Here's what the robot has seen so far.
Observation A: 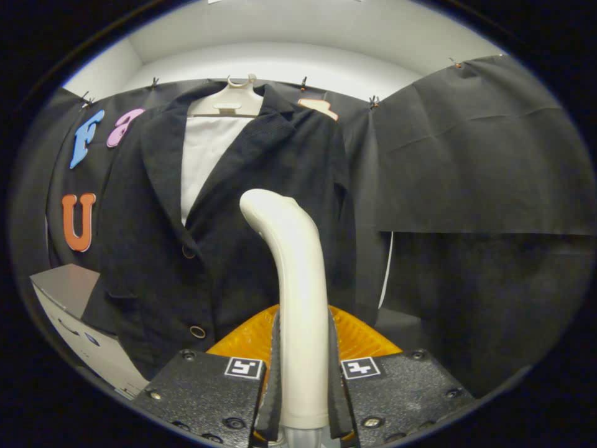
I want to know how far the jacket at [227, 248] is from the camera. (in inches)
8.8
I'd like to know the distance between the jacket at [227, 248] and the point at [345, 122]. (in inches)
35.3
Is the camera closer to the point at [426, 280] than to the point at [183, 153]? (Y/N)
N
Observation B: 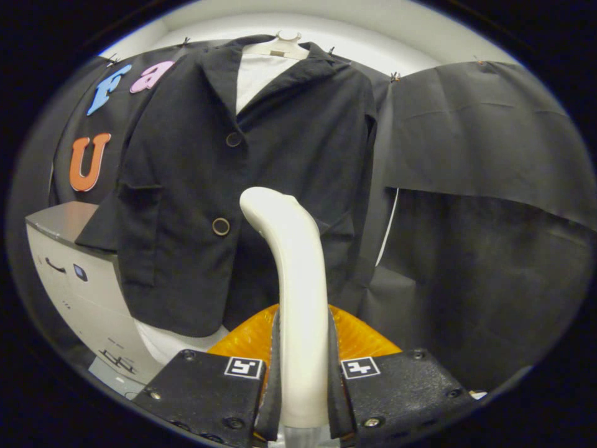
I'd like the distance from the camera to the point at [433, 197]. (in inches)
24.1
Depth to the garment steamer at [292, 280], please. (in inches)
4.7
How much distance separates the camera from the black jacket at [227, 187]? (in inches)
9.3
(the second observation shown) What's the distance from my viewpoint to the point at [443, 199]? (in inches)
21.8
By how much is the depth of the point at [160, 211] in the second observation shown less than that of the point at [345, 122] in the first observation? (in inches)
23.9
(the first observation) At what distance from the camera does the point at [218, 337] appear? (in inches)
7.8
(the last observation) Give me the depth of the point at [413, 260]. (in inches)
27.5
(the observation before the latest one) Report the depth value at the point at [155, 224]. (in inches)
7.7
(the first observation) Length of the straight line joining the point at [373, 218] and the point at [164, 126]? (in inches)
31.7
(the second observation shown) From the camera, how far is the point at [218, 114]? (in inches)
8.3
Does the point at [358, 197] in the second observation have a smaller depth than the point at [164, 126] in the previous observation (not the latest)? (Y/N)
N
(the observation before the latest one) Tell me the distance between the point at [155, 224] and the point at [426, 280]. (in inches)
30.5
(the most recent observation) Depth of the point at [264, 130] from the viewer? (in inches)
9.6
